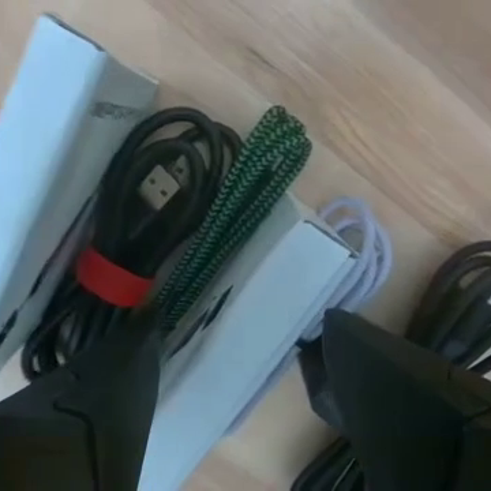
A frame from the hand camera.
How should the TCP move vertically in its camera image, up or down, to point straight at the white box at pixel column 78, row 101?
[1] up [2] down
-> 1
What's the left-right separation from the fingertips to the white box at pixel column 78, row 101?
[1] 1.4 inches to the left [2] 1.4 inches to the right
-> 1
